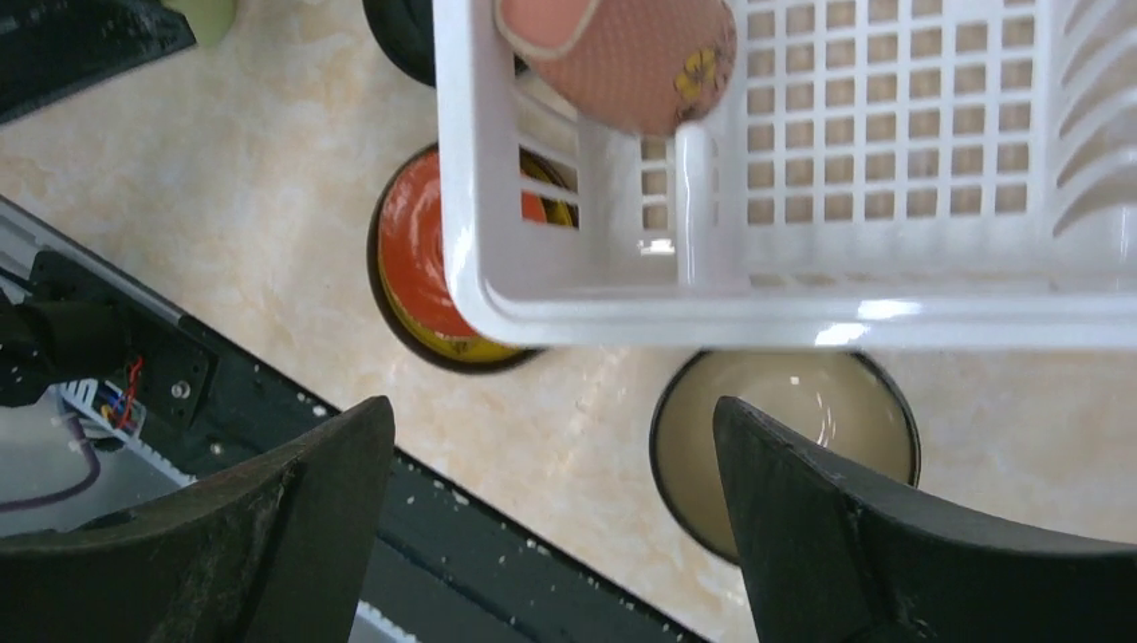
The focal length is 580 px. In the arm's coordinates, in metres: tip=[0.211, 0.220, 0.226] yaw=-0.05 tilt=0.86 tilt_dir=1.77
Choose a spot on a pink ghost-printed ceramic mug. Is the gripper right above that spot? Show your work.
Pink ghost-printed ceramic mug: pixel (633, 56)
Where the gripper would land: (655, 344)
Offset right in the picture ≈ 0.005 m (measured in the arm's xy plane; from this camera angle, the point appears left of the landing spot)
Offset up in the picture ≈ 0.127 m
Picture right, in the arm's axes = (cos(yaw), sin(yaw)) = (cos(-0.05), sin(-0.05)) = (0.999, -0.050)
Picture up, in the arm's axes = (-sin(yaw), cos(yaw)) = (0.050, 0.999)
Move = offset right × picture right + offset up × picture up = 0.005 × (0.999, -0.050) + 0.127 × (0.050, 0.999) = (0.011, 0.127) m
New position = tip + move = (0.211, 0.220) + (0.011, 0.127) = (0.222, 0.347) m
Distance to move = √(0.011² + 0.127²) = 0.127 m
Lined up (within 0.02 m)? 0.127 ≥ 0.02, so no
